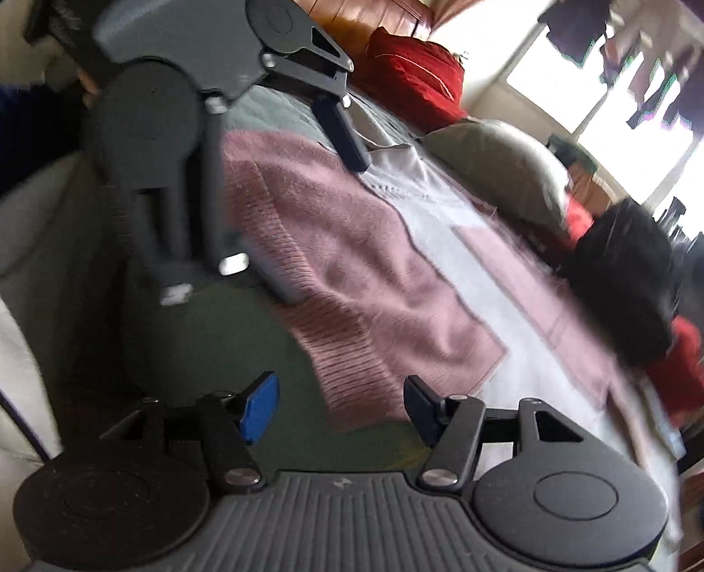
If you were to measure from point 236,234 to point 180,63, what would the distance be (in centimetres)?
7.6

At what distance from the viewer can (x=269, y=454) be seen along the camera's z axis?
0.132 m

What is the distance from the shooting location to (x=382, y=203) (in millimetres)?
312

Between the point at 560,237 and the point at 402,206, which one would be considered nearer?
the point at 402,206

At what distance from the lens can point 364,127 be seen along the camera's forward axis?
0.499 metres

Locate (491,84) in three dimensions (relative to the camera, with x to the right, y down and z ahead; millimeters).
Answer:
(1189, -1725, 2291)

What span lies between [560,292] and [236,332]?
56.4 centimetres

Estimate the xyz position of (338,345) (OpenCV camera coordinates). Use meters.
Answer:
(-0.007, 0.033, 0.184)

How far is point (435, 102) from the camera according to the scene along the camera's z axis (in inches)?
38.72

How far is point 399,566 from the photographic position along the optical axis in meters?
0.035

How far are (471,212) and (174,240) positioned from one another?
0.504m

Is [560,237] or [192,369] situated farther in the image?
[560,237]

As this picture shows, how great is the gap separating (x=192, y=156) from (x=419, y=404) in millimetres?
123

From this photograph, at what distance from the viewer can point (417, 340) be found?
0.705 ft

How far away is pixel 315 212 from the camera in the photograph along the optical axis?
251 mm

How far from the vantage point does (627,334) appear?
563 mm

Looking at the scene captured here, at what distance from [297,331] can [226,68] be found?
5.30 inches

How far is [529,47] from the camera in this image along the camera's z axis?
79.12 inches

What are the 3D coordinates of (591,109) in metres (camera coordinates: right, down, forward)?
(1.870, -1.404, 1.840)

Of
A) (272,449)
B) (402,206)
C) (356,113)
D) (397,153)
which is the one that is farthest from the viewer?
(356,113)

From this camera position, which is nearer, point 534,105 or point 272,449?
point 272,449

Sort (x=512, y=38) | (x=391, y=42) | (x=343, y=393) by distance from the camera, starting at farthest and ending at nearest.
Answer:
1. (x=512, y=38)
2. (x=391, y=42)
3. (x=343, y=393)

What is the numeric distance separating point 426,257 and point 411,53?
3.847 feet
